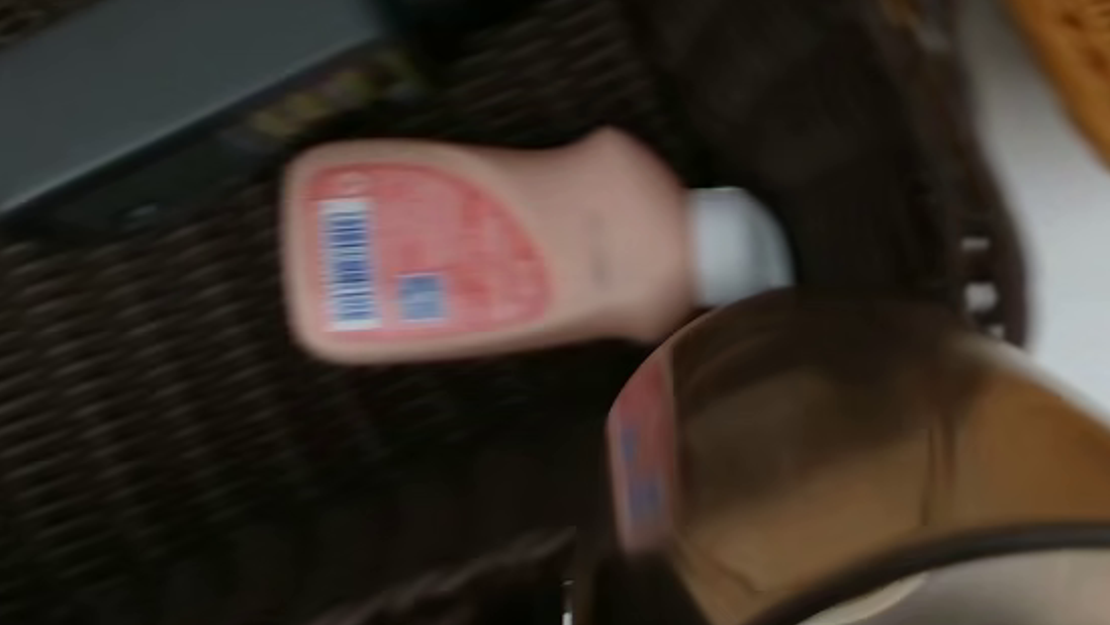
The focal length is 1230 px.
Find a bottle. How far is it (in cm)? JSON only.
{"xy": [429, 249], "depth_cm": 27.9}
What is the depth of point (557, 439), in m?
0.290
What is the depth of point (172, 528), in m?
0.314
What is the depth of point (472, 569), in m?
0.235
